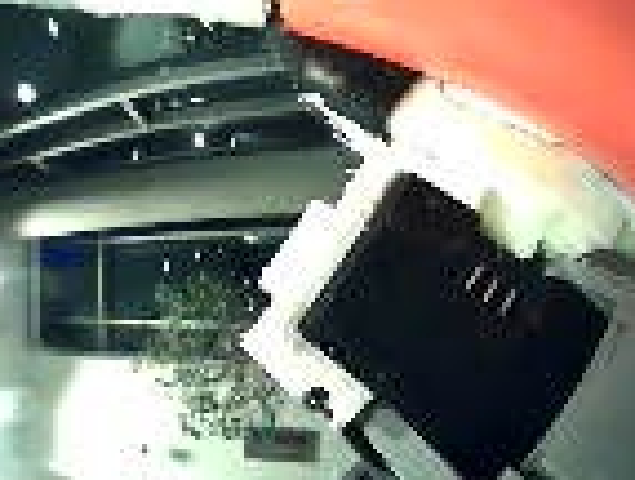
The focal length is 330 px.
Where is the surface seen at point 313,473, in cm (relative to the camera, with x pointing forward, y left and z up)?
(295.4, -11.5, -224.7)

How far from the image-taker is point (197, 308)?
7.846 feet

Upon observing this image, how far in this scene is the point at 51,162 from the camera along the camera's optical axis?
2.819m

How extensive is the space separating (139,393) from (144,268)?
4.935 feet

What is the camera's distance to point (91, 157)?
299.4cm

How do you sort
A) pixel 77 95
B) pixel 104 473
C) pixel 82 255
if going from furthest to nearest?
pixel 82 255
pixel 104 473
pixel 77 95

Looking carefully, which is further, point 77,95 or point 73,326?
point 73,326

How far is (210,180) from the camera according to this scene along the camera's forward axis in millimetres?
2745

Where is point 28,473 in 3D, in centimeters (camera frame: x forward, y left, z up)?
(249.5, 333.7, -291.8)

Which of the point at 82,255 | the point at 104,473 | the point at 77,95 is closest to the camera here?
the point at 77,95

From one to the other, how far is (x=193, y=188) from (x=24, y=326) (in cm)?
285.0

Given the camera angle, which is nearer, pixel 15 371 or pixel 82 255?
pixel 15 371

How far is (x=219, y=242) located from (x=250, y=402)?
6.797 ft

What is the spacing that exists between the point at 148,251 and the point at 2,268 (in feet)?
6.052

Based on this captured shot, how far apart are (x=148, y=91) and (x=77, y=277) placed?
2.866m

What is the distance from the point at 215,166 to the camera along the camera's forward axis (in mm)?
2778

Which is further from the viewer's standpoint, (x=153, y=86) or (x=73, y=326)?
(x=73, y=326)

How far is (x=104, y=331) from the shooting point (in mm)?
3429

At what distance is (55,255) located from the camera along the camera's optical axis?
3598mm

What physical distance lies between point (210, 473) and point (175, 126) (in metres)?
3.335

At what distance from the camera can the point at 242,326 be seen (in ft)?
8.108

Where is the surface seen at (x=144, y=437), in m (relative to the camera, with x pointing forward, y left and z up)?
(2.905, 1.719, -2.130)

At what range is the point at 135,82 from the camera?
78.74 inches
